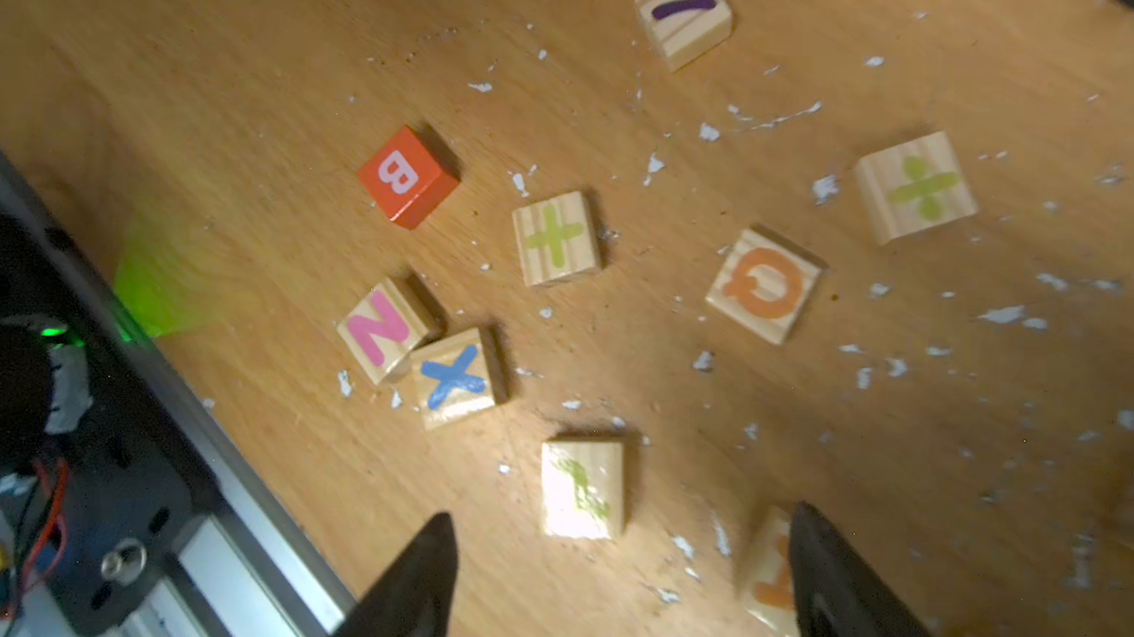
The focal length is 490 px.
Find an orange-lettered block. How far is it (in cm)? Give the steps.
Pixel: (407, 179)
Endpoints: (379, 152), (434, 208)
Apparent size = √((434 - 379)² + (208 - 152)²) = 78 px
Real size ≈ 3.2 cm
Depth = focal length · real size / apparent size = 490 · 3.2 / 78 = 20.1 cm
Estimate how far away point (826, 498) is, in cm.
17.0
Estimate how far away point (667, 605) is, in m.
0.173
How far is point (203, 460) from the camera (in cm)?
21.1
